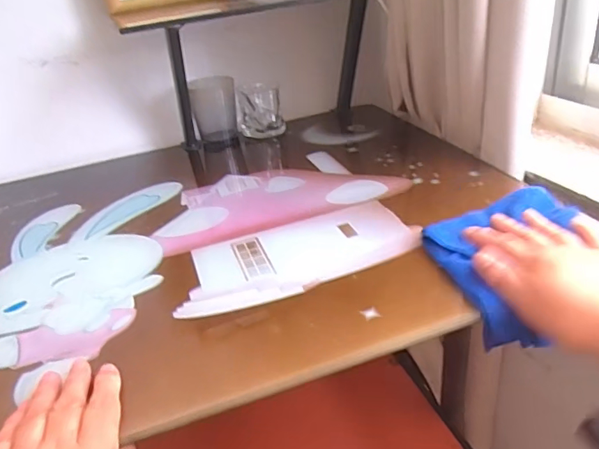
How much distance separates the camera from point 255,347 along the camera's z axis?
1.234ft

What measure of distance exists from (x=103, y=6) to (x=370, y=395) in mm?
640

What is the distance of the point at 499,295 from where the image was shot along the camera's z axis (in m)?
0.377

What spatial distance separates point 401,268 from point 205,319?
0.178 m

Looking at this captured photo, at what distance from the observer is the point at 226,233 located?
20.87 inches

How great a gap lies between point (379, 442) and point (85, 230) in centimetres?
44.5

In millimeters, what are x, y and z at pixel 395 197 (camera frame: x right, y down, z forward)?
(108, -30, 551)

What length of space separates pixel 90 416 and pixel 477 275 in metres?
0.300

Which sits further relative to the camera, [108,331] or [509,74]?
[509,74]

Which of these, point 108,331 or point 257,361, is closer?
point 257,361

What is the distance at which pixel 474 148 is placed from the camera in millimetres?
616

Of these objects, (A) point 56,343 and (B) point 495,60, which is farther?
(B) point 495,60

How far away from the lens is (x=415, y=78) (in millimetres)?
642

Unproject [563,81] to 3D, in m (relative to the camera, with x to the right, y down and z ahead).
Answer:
(0.373, -0.202, 0.695)

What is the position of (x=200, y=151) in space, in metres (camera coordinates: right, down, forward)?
(-0.155, -0.114, 0.767)

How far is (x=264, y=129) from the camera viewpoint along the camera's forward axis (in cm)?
75.5

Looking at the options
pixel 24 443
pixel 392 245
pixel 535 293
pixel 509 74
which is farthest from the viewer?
pixel 509 74

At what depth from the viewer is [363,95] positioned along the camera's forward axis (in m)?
0.868

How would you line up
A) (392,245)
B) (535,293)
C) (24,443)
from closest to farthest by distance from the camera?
(24,443) → (535,293) → (392,245)

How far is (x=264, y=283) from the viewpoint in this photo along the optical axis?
444 mm

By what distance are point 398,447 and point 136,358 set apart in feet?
1.301

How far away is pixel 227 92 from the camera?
29.10 inches

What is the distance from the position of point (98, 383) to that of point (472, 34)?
49.0 centimetres
